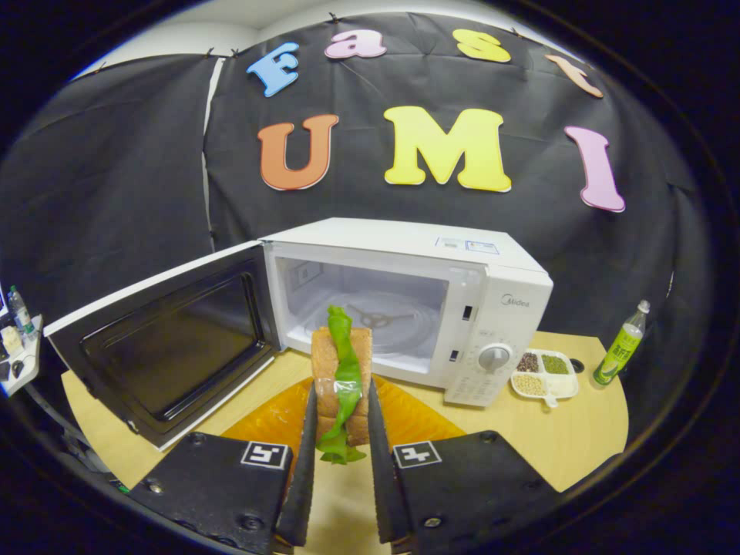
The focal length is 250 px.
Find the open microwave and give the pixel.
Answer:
(408, 297)

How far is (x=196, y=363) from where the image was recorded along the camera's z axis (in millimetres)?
266

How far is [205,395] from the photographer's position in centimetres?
26.3

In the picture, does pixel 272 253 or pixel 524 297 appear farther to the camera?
pixel 272 253

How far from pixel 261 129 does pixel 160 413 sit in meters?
0.886

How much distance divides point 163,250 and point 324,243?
867 millimetres

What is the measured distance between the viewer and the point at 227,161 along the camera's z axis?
26.46 inches

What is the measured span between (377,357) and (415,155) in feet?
1.957

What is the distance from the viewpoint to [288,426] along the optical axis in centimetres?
8.3

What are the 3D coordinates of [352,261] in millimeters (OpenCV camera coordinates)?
(-23, -24, 331)

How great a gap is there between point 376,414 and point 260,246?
35.3cm

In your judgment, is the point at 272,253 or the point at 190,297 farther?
the point at 272,253

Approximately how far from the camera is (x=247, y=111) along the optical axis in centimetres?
58.6

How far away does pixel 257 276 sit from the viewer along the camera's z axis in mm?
372

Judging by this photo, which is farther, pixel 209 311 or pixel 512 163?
pixel 512 163

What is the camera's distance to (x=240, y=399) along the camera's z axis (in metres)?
0.318

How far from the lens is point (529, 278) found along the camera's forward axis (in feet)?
0.780

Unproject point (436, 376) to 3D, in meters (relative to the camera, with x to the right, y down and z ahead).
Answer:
(0.111, 0.175, 0.353)
